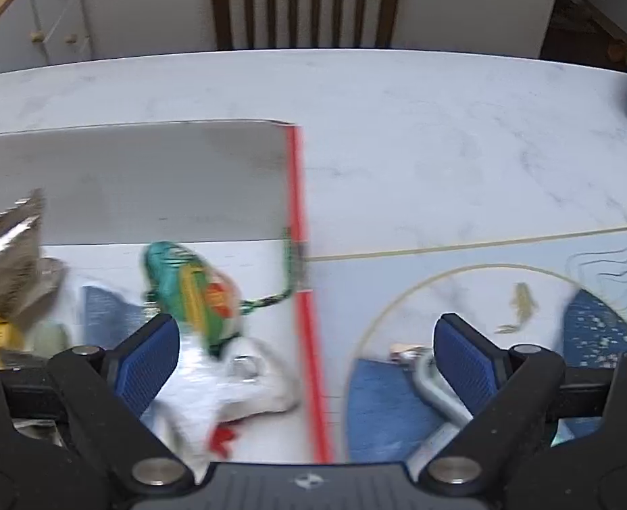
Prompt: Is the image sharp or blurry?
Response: The items on the table look fairly blurry.

Prompt: What depth would a depth sensor at the camera report for the point at pixel (212, 393), in centimeters? Roughly is fine. Leave out the unit.
Response: 26

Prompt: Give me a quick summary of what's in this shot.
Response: A two-fingered gripper is over a tabletop with a shallow open box of assorted small items on the left and a blue and white patterned surface on the right.

Prompt: Estimate depth: the point at pixel (195, 292). [centimeters] Roughly is fine. Leave out the unit.
Response: 29

Prompt: The point at pixel (212, 393) from the point at pixel (195, 292), distance, in centimeters? Roughly is fine. Leave out the unit.
Response: 6

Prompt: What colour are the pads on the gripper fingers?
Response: The finger pads are dark blue.

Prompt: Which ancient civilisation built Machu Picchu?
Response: The Inca

